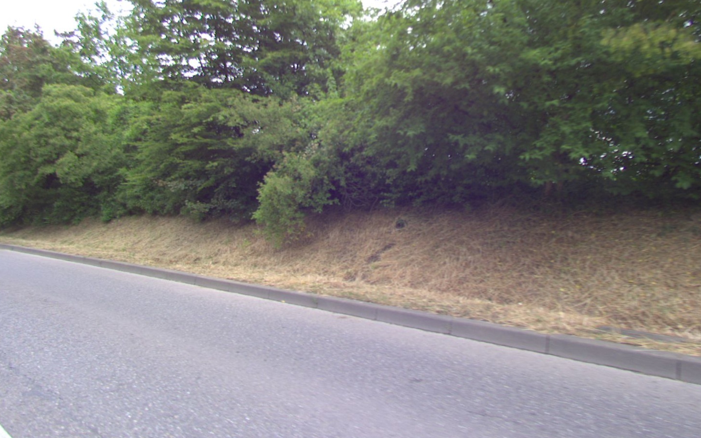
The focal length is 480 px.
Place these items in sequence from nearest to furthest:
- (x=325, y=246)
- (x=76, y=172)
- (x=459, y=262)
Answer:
(x=459, y=262) → (x=325, y=246) → (x=76, y=172)

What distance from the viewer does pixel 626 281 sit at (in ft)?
19.1

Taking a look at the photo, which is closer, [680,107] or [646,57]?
[646,57]

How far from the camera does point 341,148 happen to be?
948 cm

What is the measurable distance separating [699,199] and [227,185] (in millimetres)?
10657

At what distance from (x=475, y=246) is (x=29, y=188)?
69.1ft

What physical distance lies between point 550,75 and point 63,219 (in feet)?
62.9

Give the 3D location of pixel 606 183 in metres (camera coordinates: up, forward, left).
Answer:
(0.58, 8.12, -4.33)

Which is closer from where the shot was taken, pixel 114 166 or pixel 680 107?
pixel 680 107

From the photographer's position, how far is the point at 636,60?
5159 mm

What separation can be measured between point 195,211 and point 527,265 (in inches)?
384

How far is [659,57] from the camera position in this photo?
523cm

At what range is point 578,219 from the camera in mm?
7308

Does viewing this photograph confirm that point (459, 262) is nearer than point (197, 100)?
Yes

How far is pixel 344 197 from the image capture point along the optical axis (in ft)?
37.6

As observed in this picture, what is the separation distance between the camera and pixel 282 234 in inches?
383

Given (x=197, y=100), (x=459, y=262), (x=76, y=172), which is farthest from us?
(x=76, y=172)

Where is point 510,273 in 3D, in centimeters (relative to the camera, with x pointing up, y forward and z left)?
(-74, 679, -224)

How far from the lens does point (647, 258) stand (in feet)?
20.0

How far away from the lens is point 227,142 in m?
11.0

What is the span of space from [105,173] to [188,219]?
16.9 feet

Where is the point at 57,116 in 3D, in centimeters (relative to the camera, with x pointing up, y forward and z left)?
(367, 1781, 1083)

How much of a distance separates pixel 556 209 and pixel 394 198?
339cm
